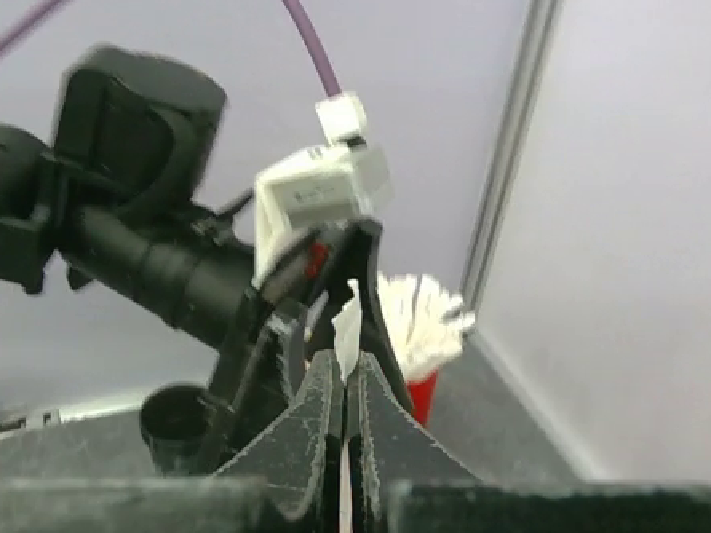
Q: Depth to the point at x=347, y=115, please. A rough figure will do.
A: Close to 29 cm.
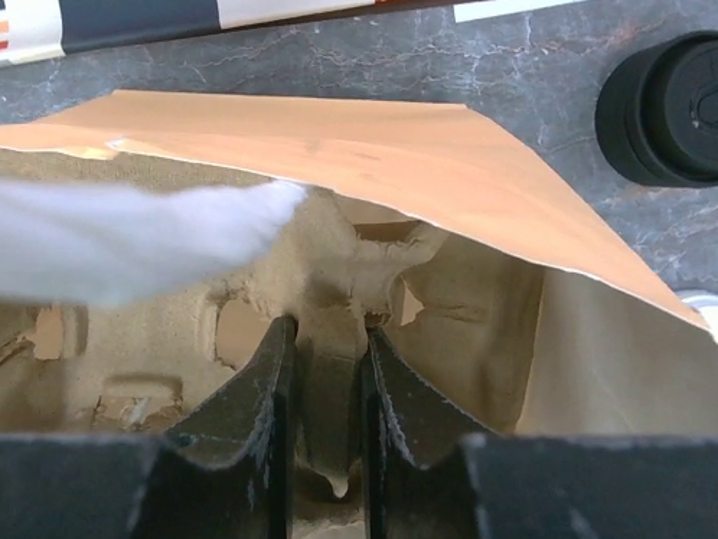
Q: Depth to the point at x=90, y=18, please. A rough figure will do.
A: Close to 32 cm.
